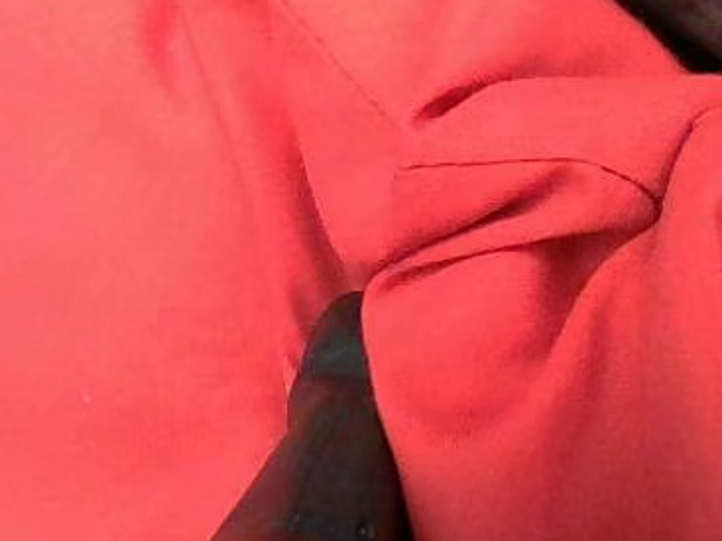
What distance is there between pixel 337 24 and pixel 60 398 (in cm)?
7.9

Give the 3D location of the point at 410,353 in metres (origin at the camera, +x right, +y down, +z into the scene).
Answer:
(0.004, 0.007, 0.069)

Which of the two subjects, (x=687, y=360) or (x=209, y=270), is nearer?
(x=687, y=360)

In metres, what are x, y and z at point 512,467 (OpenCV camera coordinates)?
(0.012, 0.016, 0.063)

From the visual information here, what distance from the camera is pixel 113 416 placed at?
0.122m

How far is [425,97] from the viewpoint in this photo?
7.7cm

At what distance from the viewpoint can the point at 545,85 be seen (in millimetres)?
75

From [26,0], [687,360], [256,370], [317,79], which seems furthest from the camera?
[26,0]

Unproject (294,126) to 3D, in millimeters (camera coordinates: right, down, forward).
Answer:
(-9, -18, 103)

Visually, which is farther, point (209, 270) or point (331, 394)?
point (209, 270)

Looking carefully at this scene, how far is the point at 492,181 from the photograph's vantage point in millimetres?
72

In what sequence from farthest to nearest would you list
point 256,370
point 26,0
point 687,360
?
point 26,0 > point 256,370 > point 687,360

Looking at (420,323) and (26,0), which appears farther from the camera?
(26,0)

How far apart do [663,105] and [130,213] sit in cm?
8.0

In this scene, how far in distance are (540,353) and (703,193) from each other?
0.062 ft

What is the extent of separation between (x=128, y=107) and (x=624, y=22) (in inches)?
2.99

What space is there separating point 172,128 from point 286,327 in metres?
0.036

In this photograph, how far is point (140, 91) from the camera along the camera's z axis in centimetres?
12.2

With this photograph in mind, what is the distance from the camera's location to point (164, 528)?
11.8 centimetres

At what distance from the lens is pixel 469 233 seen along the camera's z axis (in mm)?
73

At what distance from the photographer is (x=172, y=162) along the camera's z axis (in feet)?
0.387

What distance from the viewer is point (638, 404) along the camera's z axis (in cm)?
6.1
